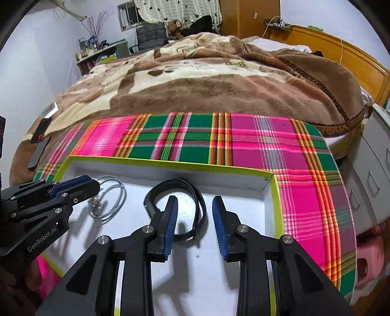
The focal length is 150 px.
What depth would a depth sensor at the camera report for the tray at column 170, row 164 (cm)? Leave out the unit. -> 14.7
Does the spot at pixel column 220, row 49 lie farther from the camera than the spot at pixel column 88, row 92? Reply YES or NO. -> YES
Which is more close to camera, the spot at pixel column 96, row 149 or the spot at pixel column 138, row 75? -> spot at pixel column 96, row 149
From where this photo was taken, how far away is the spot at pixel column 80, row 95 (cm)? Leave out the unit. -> 56.5
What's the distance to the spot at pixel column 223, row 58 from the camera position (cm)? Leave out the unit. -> 64.8
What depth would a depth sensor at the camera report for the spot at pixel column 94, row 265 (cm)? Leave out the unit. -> 4.9
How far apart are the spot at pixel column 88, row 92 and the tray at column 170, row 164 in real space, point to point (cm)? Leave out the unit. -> 74.9
